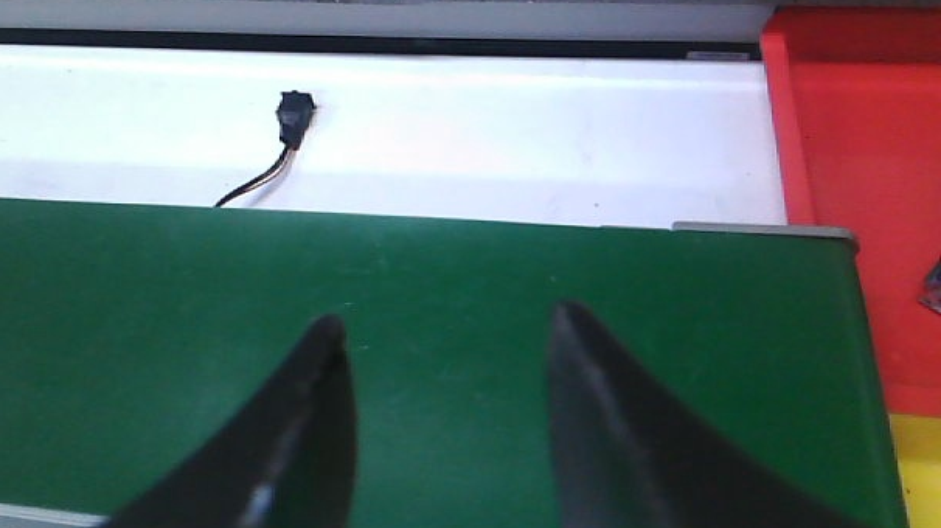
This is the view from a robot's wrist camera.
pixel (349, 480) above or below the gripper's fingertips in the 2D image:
below
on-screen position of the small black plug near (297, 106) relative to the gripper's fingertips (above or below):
above
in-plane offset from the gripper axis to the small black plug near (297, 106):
3.9 inches to the left, then 2.9 inches down
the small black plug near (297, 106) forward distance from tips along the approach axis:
15.2 inches
